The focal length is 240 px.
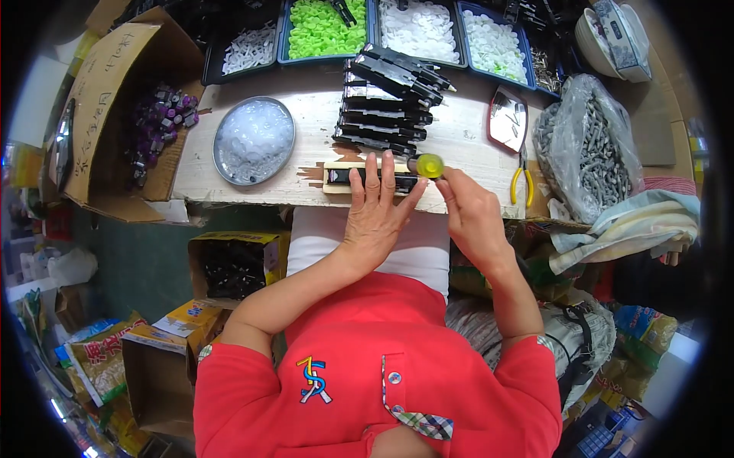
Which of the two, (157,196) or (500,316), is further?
(157,196)

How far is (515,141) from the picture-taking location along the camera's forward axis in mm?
334

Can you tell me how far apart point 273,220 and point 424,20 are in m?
0.994

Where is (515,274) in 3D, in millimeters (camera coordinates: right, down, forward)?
(180, 62, 225)

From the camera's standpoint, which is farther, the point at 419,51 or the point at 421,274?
the point at 421,274

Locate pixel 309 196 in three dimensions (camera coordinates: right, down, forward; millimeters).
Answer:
(-73, -37, 340)

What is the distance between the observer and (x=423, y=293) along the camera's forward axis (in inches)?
16.24

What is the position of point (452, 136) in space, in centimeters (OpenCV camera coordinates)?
(14.8, -13.5, 33.6)

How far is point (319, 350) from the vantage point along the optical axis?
0.218 m

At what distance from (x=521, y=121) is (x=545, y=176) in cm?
11.2

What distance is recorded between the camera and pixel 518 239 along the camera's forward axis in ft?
1.824

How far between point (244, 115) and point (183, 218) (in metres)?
0.213

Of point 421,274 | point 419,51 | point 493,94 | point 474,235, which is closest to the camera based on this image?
point 474,235

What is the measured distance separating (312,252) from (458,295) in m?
0.786

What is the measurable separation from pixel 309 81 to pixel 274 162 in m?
0.150

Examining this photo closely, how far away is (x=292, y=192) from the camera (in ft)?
1.117

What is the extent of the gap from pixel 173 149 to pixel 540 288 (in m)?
1.005

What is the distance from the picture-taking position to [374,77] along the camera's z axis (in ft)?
0.825

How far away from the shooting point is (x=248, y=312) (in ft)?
0.920

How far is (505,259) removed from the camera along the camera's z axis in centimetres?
21.5

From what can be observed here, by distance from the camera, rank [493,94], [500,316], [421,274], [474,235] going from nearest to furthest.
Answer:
1. [474,235]
2. [500,316]
3. [493,94]
4. [421,274]

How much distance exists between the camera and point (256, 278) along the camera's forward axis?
678 mm

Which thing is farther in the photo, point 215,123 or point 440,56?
point 215,123
